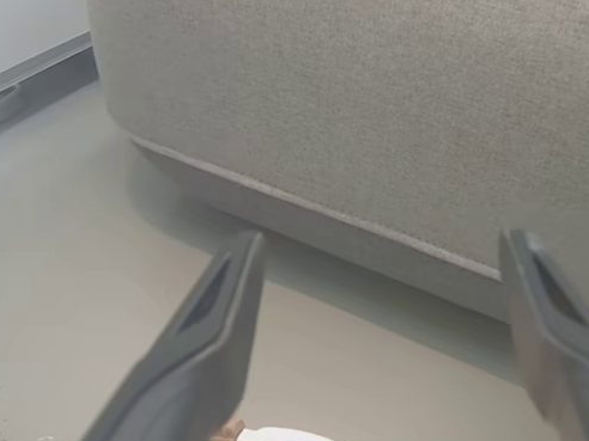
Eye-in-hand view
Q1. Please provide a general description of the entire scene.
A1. A large object covered in grey woven fabric, resembling upholstered furniture, stands over a smooth, pale floor. Two dark grey gripper fingers extend into view from the lower left and the right. A small portion of a white item with something brownish beside it is visible at the bottom edge.

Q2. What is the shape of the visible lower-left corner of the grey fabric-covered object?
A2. The corner is rounded.

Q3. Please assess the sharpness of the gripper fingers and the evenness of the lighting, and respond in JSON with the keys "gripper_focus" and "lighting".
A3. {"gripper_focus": "blurred", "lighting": "soft and fairly even"}

Q4. Determine whether the spot at 162,177 is positioned farther from the camera than the seat at 463,12. Return a boolean.
A4. True

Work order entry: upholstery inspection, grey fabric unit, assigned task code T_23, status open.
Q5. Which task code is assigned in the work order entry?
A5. The assigned task code is T_23.

Q6. How far is the seat at 463,12 located from the spot at 187,337 (cm)?
A6. 28.2

